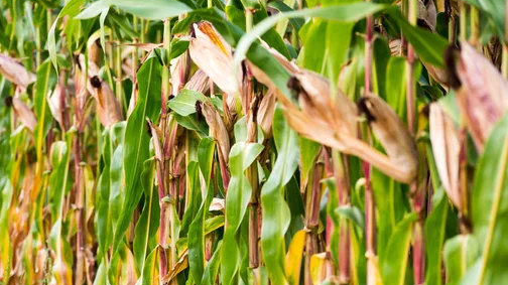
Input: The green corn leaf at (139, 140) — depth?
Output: The depth is 1.86 m.
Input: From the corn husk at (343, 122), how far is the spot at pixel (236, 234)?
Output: Approximately 0.37 m.
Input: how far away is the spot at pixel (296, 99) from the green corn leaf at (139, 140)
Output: I'd say 0.52 m.
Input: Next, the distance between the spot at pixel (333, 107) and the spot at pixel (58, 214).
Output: Best guess: 1.11 m.
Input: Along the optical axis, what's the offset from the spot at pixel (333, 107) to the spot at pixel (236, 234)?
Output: Roughly 0.29 m.
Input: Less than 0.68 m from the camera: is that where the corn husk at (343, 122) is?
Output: nope
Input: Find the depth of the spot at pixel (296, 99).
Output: 1.41 m.
